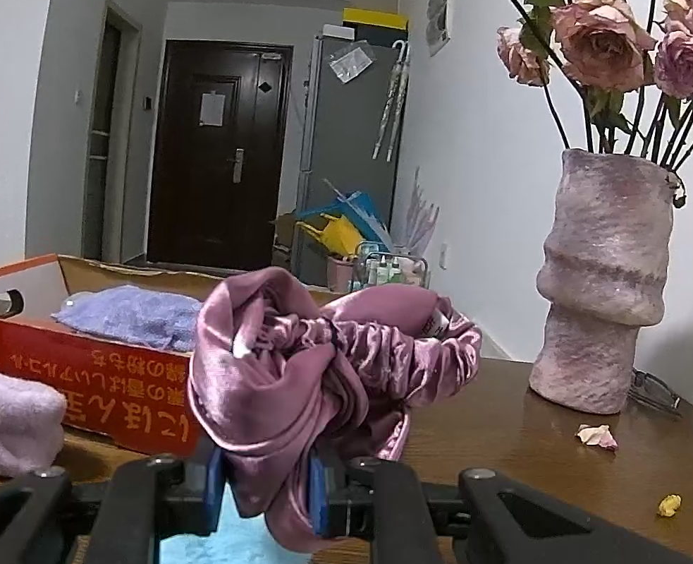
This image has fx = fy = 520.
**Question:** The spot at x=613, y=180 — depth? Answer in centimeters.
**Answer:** Around 42.9 centimeters

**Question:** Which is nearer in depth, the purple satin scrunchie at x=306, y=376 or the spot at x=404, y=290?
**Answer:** The purple satin scrunchie at x=306, y=376

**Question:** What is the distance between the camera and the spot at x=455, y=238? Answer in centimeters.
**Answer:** Around 177.3 centimeters

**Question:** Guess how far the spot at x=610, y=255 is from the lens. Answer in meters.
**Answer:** Around 0.435 meters

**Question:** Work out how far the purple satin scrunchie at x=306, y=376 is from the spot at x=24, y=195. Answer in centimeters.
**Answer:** Around 291.4 centimeters

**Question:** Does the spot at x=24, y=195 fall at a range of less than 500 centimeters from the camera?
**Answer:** Yes

